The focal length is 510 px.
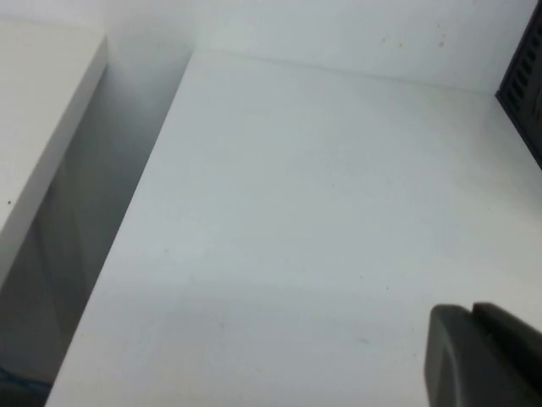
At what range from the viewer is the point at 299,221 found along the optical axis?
362 mm

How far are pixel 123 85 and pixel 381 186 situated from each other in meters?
0.338

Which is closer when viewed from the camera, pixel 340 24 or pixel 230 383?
pixel 230 383

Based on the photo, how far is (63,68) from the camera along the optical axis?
0.480 m

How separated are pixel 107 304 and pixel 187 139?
17.8cm

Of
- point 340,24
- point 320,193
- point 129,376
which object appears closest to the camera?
point 129,376

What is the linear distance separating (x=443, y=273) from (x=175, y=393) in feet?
0.636

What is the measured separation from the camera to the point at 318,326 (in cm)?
29.4

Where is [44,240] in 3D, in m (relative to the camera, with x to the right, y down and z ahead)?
(-0.288, 0.039, 0.665)

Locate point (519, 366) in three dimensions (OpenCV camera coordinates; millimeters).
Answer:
(41, 26, 84)

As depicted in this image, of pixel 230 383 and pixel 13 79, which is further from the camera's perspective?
pixel 13 79

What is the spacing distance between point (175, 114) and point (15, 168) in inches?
5.54

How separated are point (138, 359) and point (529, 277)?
268 millimetres

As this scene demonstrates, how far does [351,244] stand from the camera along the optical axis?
0.352 meters

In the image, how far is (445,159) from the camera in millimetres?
462

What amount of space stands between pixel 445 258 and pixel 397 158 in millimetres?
122

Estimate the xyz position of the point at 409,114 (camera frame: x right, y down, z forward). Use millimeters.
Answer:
(143, -97, 519)

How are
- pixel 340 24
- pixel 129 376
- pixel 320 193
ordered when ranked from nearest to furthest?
1. pixel 129 376
2. pixel 320 193
3. pixel 340 24

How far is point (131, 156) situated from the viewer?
0.657 m

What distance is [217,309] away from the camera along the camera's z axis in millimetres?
292

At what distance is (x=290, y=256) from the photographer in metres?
0.334

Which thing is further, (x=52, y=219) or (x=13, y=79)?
(x=52, y=219)

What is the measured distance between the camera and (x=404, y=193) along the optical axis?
0.411m
